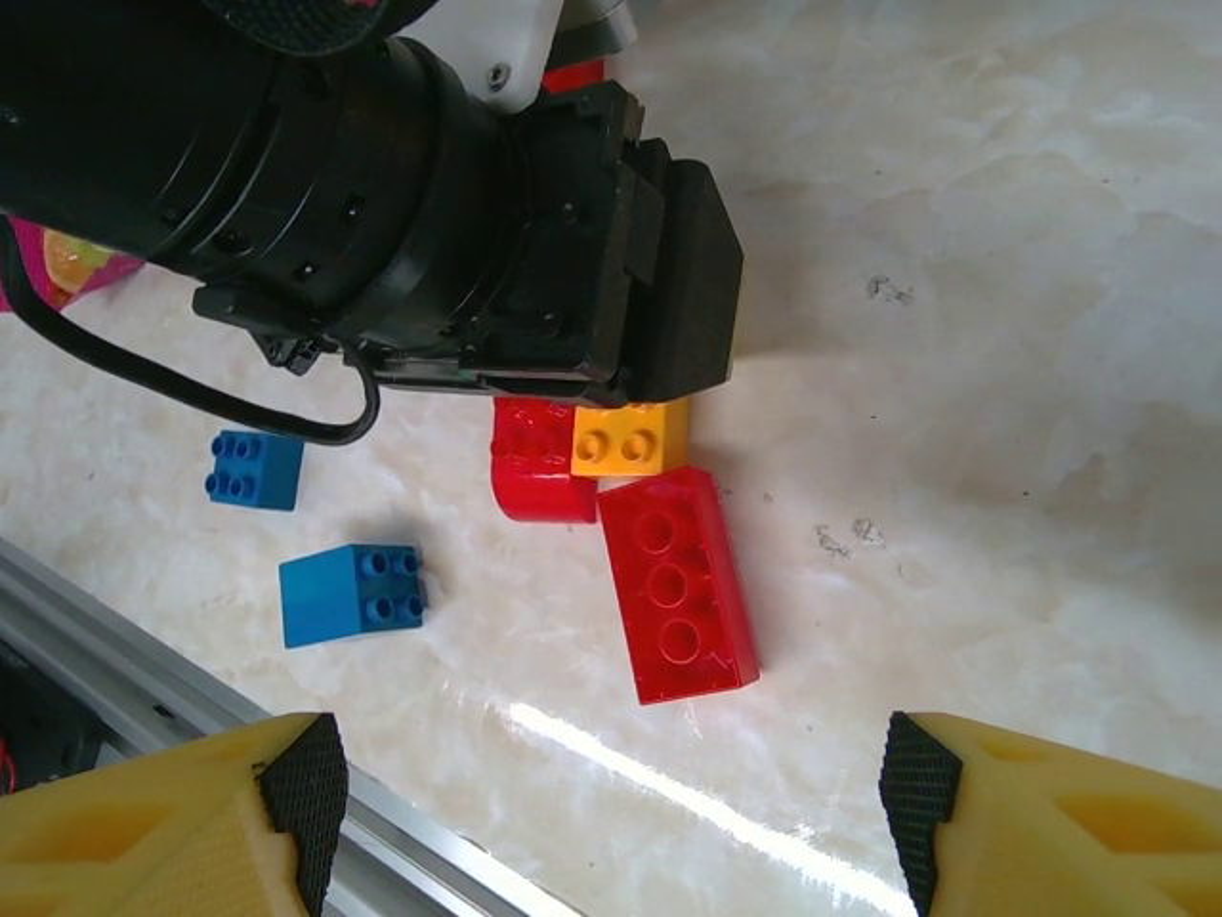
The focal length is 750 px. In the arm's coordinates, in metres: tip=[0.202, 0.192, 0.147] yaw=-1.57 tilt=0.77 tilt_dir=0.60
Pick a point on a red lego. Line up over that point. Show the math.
Red lego: at (663, 526)
Where the gripper would land: (844, 659)
Offset right in the image ≈ -0.046 m
Offset up in the image ≈ 0.038 m
Image right, in the arm's axes = (cos(yaw), sin(yaw)) = (cos(-1.57), sin(-1.57)) = (0.001, -1.000)
Image up, in the arm's axes = (-sin(yaw), cos(yaw)) = (1.000, 0.001)
Move = offset right × image right + offset up × image up = -0.046 × (0.001, -1.000) + 0.038 × (1.000, 0.001) = (0.038, 0.046) m
Goal = tip + move = (0.202, 0.192) + (0.038, 0.046) = (0.240, 0.238) m
Length of the move = √(0.038² + 0.046²) = 0.060 m
Lined up before the move (within 0.02 m)? 0.060 ≥ 0.02, so no
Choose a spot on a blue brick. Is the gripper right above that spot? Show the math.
Blue brick: at (350, 591)
Where the gripper would land: (844, 659)
Offset right in the image ≈ -0.159 m
Offset up in the image ≈ 0.019 m
Image right, in the arm's axes = (cos(yaw), sin(yaw)) = (cos(-1.57), sin(-1.57)) = (0.001, -1.000)
Image up, in the arm's axes = (-sin(yaw), cos(yaw)) = (1.000, 0.001)
Move = offset right × image right + offset up × image up = -0.159 × (0.001, -1.000) + 0.019 × (1.000, 0.001) = (0.019, 0.159) m
Goal = tip + move = (0.202, 0.192) + (0.019, 0.159) = (0.221, 0.351) m
Length of the move = √(0.019² + 0.159²) = 0.160 m
Lined up (within 0.02 m)? 0.160 ≥ 0.02, so no
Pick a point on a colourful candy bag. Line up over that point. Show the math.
Colourful candy bag: at (65, 268)
Where the gripper would land: (844, 659)
Offset right in the image ≈ -0.366 m
Offset up in the image ≈ 0.180 m
Image right, in the arm's axes = (cos(yaw), sin(yaw)) = (cos(-1.57), sin(-1.57)) = (0.001, -1.000)
Image up, in the arm's axes = (-sin(yaw), cos(yaw)) = (1.000, 0.001)
Move = offset right × image right + offset up × image up = -0.366 × (0.001, -1.000) + 0.180 × (1.000, 0.001) = (0.180, 0.366) m
Goal = tip + move = (0.202, 0.192) + (0.180, 0.366) = (0.382, 0.558) m
Length of the move = √(0.180² + 0.366²) = 0.408 m
Lined up before the move (within 0.02 m)? 0.408 ≥ 0.02, so no
